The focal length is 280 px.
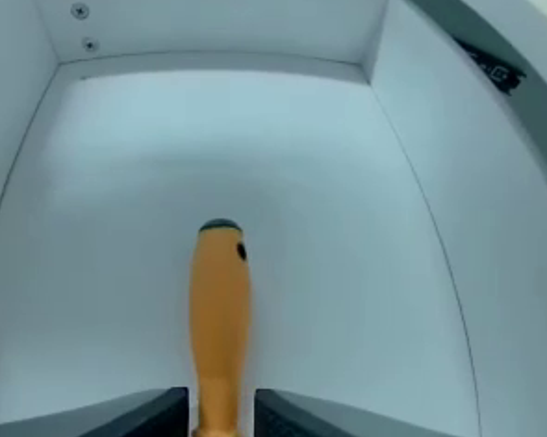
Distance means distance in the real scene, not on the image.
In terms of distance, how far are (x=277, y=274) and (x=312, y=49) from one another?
205 mm

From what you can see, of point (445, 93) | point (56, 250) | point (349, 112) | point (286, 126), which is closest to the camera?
point (56, 250)

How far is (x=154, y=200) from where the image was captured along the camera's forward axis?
0.504 feet

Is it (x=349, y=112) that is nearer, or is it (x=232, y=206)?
(x=232, y=206)

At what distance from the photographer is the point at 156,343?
11.9 centimetres

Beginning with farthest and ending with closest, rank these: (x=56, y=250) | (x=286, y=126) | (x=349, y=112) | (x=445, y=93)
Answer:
(x=349, y=112) → (x=286, y=126) → (x=445, y=93) → (x=56, y=250)

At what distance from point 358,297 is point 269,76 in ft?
0.607

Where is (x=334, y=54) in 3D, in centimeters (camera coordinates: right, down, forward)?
(5.9, -15.0, 24.7)

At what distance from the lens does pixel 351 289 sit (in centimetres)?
15.6

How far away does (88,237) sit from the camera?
0.134 meters

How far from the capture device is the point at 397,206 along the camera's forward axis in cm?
19.4

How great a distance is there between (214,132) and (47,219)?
4.78 inches

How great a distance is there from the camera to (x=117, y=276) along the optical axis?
0.424ft

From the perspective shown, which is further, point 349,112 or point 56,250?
point 349,112

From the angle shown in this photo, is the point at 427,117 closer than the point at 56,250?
No

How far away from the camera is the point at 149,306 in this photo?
0.127 metres

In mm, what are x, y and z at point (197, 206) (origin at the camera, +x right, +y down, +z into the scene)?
(-44, -8, 158)

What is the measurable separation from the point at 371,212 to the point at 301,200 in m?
0.049

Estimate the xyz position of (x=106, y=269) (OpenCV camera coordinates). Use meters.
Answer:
(-0.088, 0.026, 0.129)

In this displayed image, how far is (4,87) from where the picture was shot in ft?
0.428

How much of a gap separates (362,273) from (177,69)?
20.6 centimetres

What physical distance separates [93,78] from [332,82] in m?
0.202

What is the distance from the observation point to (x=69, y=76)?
7.36 inches
